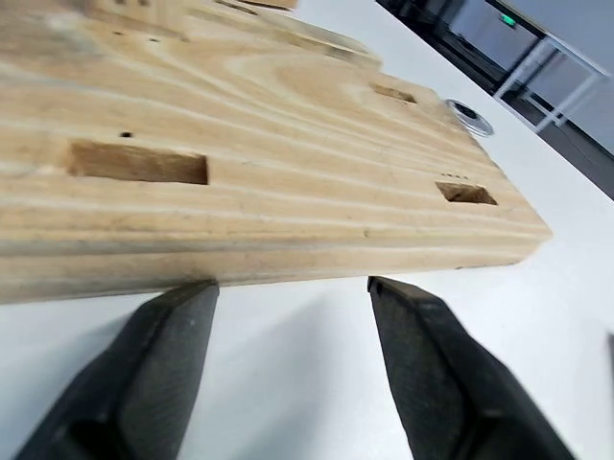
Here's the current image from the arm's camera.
sensor-to-pixel [303, 394] distance (mm) = 102
depth of pixel [273, 117] (mm) = 131
pixel [439, 132] distance from lens (mm) = 206
pixel [311, 214] range from camera (mm) = 104
camera range to pixel [480, 189] (mm) = 178
